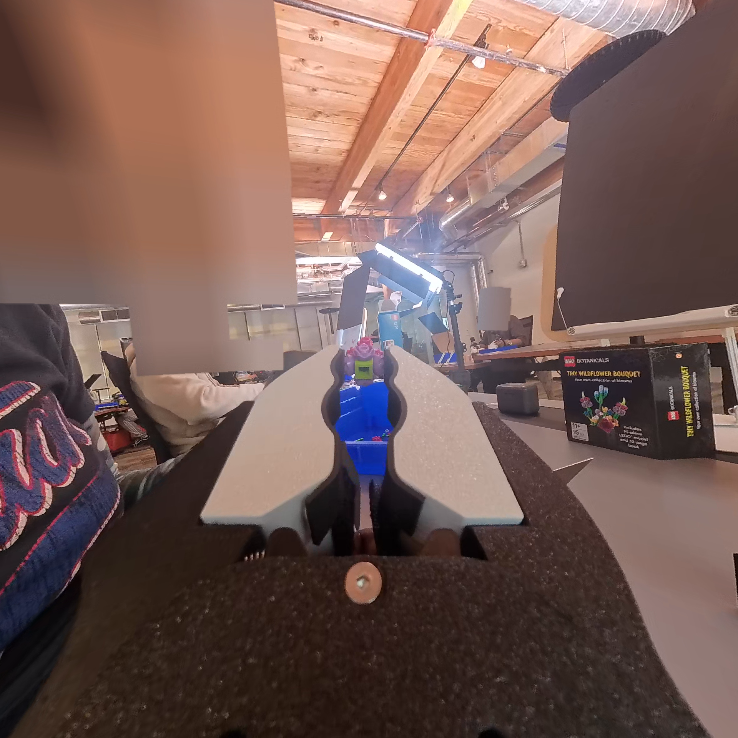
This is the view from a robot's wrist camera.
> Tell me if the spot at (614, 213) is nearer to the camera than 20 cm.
No.
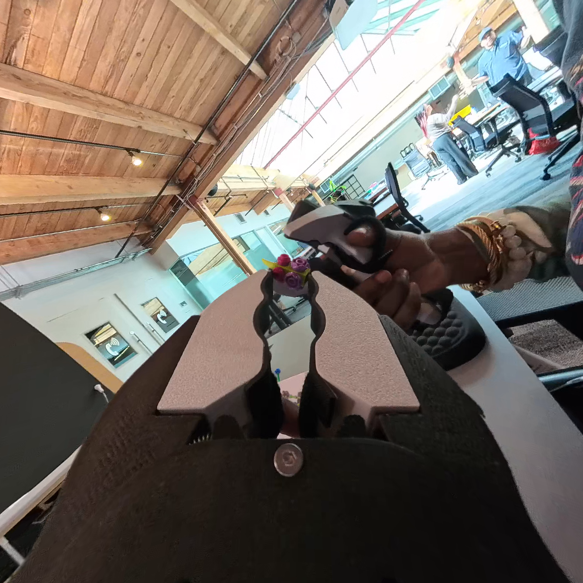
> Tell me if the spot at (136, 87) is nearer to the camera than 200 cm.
No.
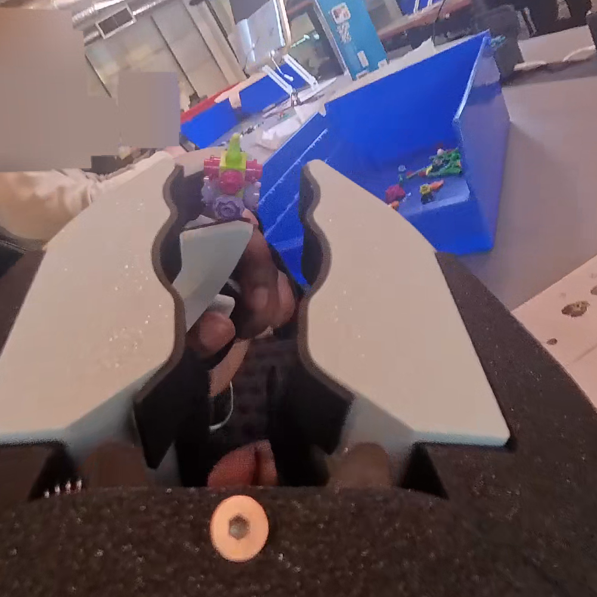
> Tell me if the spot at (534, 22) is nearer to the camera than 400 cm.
Yes.
